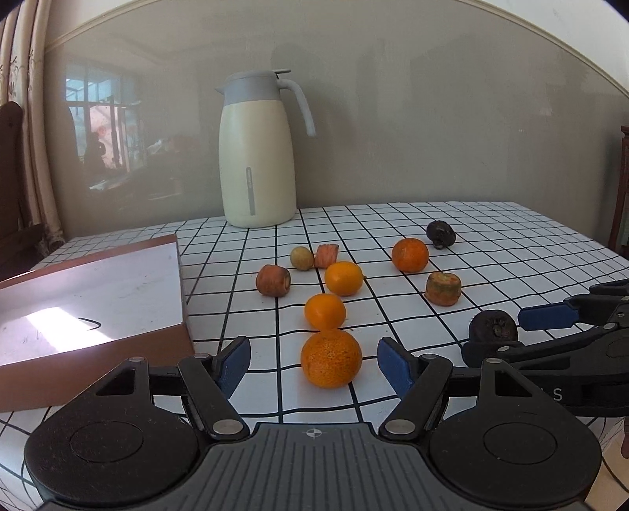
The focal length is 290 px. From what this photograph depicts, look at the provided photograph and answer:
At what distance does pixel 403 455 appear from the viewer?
0.166 feet

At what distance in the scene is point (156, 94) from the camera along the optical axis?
0.474 metres

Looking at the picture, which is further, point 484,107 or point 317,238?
point 484,107

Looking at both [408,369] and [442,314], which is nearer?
[408,369]

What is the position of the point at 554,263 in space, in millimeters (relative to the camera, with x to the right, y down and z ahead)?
(346, -12, 320)

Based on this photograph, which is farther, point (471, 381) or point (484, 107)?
point (484, 107)

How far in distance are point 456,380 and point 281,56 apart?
0.623m

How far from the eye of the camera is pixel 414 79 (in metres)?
0.517

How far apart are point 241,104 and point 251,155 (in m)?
0.089

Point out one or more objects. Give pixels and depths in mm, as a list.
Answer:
- open brown box (118, 291): 297 mm

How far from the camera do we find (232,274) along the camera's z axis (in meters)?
0.338

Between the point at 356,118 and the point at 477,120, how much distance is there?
1.024 feet

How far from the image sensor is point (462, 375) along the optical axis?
0.084 m

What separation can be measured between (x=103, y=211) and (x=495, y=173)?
0.975 meters

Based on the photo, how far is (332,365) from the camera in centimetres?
17.0

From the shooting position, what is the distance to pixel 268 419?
0.523 ft

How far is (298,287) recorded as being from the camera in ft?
0.998

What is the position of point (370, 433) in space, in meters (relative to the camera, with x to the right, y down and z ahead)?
(0.013, 0.038, 0.060)
